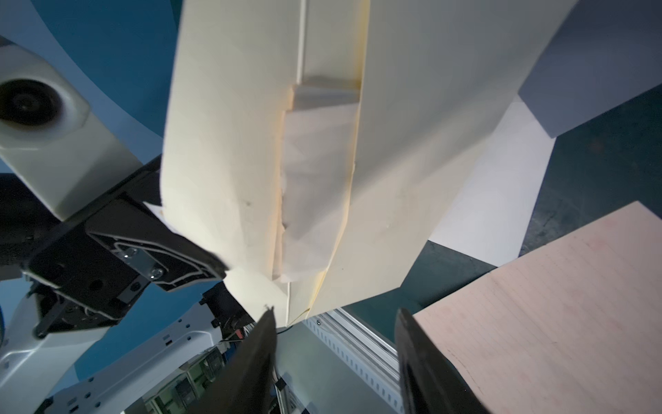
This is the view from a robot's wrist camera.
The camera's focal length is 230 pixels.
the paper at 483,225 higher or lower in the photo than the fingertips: higher
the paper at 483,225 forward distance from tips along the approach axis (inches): 4.2
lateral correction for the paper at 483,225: right
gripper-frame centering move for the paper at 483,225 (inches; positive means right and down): (5.1, 1.0)
